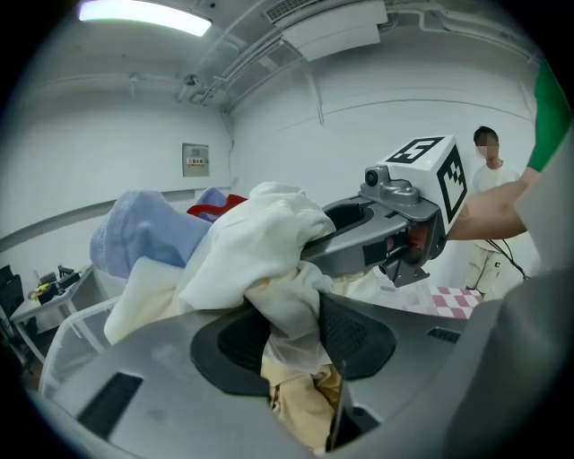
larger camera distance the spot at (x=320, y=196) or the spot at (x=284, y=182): the spot at (x=284, y=182)
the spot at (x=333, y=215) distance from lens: 15 cm
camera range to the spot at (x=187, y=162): 172 cm
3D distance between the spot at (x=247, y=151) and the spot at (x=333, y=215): 242 cm
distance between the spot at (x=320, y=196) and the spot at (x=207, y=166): 195 cm
